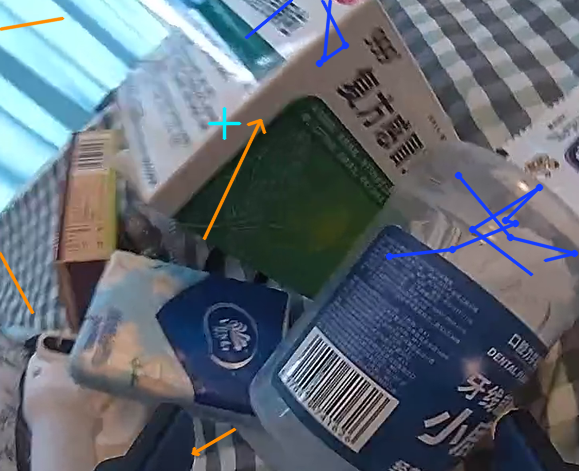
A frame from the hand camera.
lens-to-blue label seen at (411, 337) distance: 9.5cm
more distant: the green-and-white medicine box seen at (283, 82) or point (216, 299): point (216, 299)
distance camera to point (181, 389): 14.7cm
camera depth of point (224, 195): 12.3cm
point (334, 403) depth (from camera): 9.9cm
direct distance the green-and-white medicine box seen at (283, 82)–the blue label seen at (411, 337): 6.3cm
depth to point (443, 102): 18.6cm
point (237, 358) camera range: 15.8cm
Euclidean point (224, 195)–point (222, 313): 5.7cm
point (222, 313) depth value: 16.7cm
